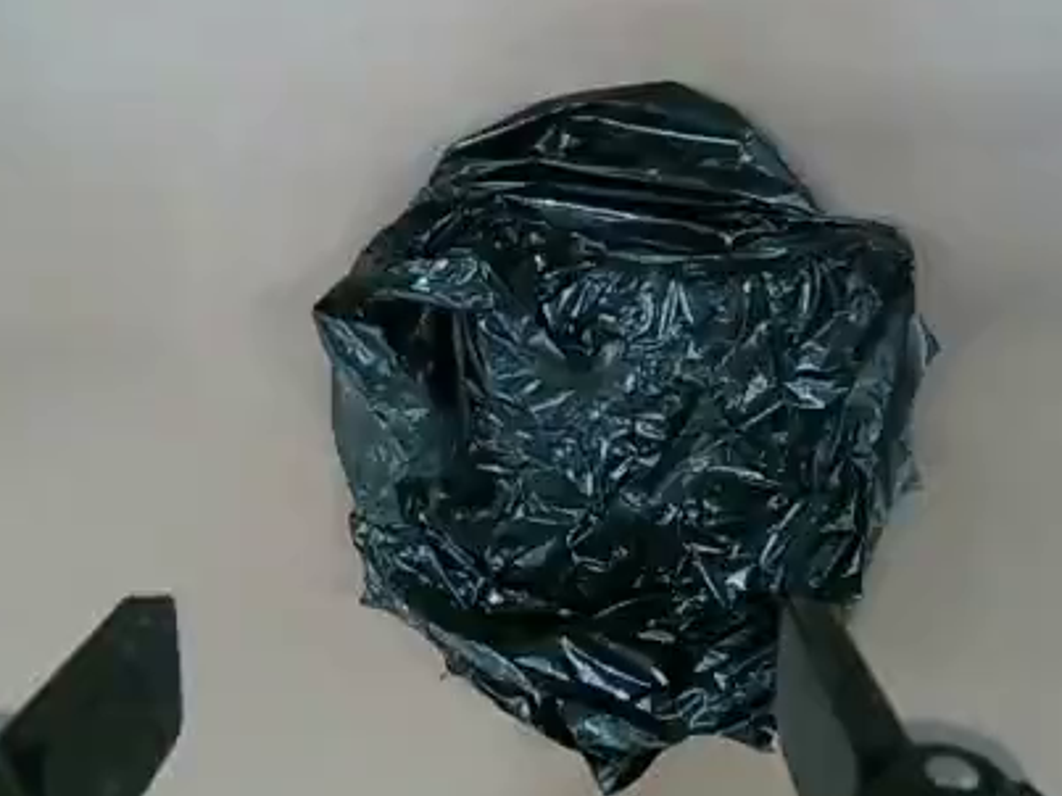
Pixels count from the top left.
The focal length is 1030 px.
For the black bag, the width is 13 in.
